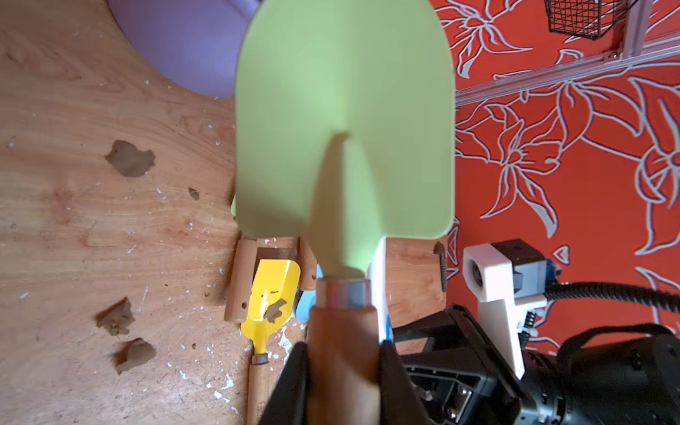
What depth would a depth sensor at the camera report for the point at (653, 209)?
1. 595 mm
2. 1057 mm

1

Determine whether the point at (527, 230) is positioned at a distance of less than 360 mm from the camera.
1. Yes
2. No

2

depth of the point at (534, 238)
1. 132 mm
2. 233 mm
3. 414 mm
4. 735 mm

4

Find the distance between the point at (527, 230) and the point at (525, 182).
1. 120 mm
2. 228 mm
3. 435 mm

1

